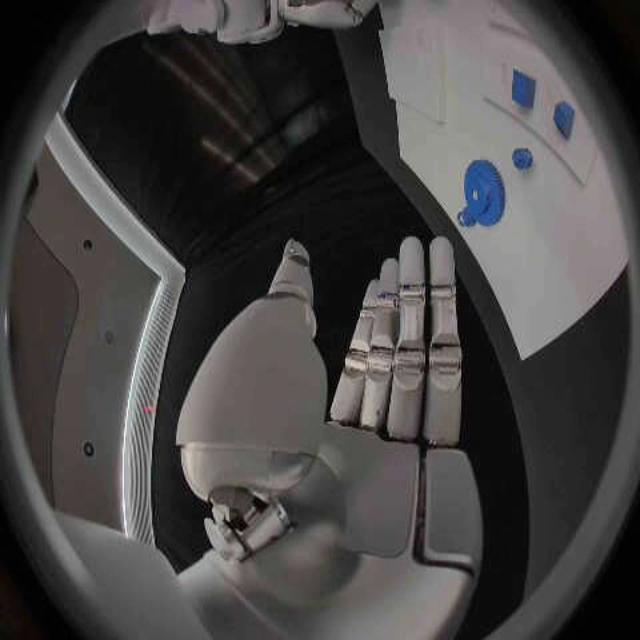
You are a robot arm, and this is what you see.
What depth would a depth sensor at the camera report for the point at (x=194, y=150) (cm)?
80.2 cm.
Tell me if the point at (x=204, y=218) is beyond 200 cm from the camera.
Nope.
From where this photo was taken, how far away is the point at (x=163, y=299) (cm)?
120.1 cm.
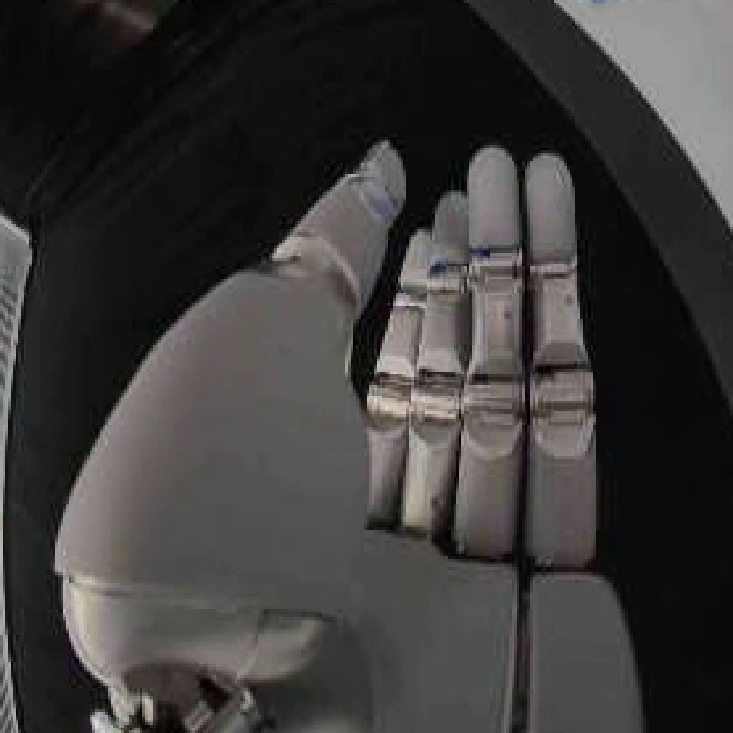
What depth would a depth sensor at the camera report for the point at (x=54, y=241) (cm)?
109.3 cm.
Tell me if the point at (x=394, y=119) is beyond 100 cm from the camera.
Nope.
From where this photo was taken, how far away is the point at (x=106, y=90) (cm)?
92.0 cm.
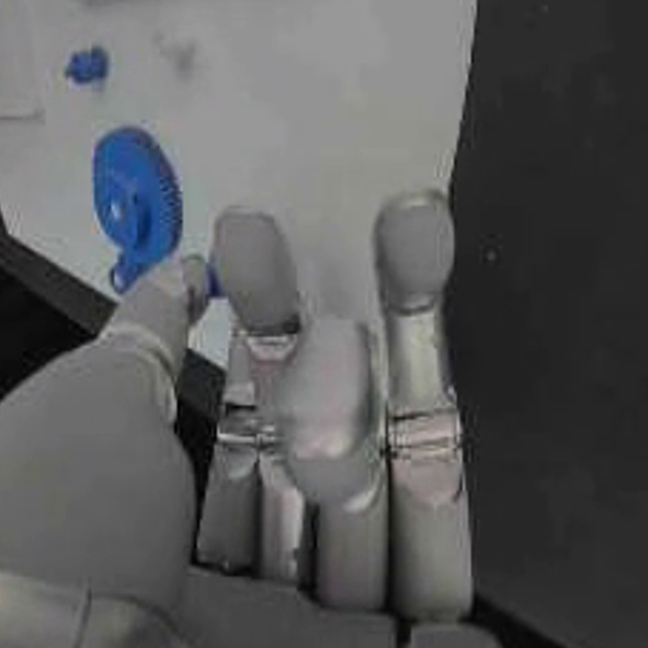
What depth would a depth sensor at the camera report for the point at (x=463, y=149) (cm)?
11.8 cm.
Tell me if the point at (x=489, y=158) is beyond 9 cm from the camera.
Yep.
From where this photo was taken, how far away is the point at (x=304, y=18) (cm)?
11.1 cm.
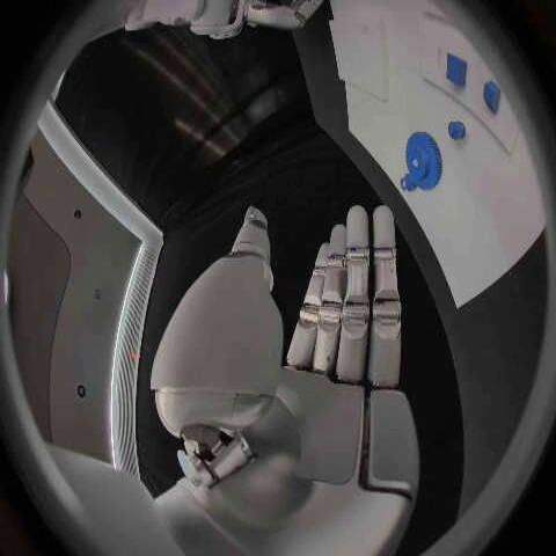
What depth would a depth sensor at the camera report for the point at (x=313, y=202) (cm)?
85.5 cm.
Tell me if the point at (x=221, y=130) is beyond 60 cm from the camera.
Yep.
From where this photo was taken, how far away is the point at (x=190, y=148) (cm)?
97.6 cm.
